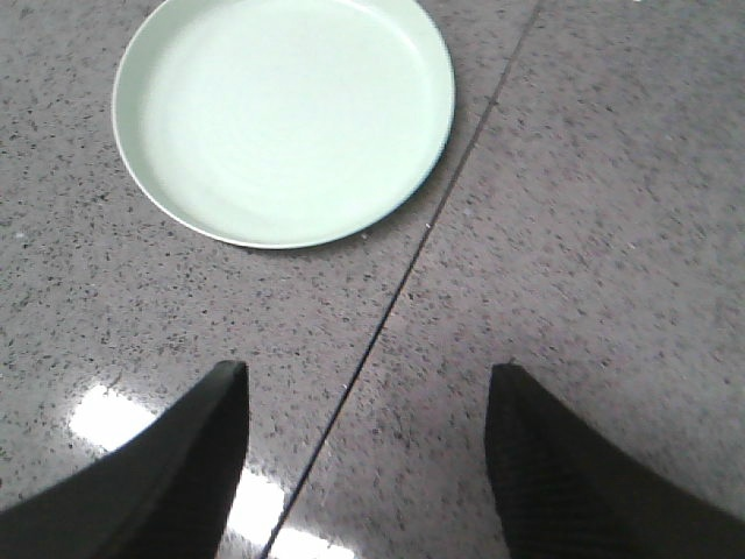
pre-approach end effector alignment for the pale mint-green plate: left 0.049m, up 0.026m
